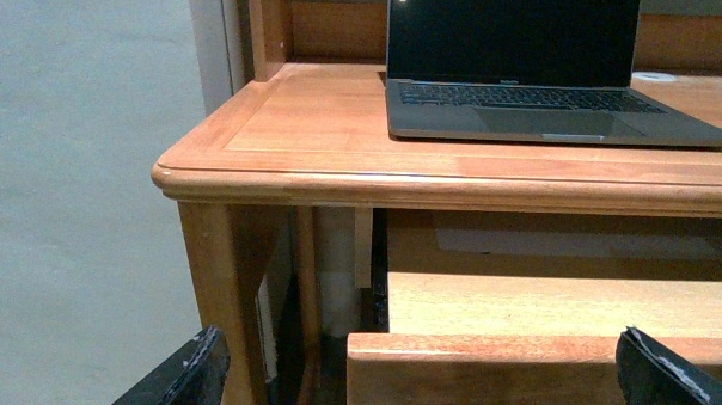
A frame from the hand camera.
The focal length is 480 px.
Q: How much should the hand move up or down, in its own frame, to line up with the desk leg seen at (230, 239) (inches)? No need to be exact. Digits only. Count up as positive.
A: -4
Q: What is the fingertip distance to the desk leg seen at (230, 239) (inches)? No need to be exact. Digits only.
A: 12
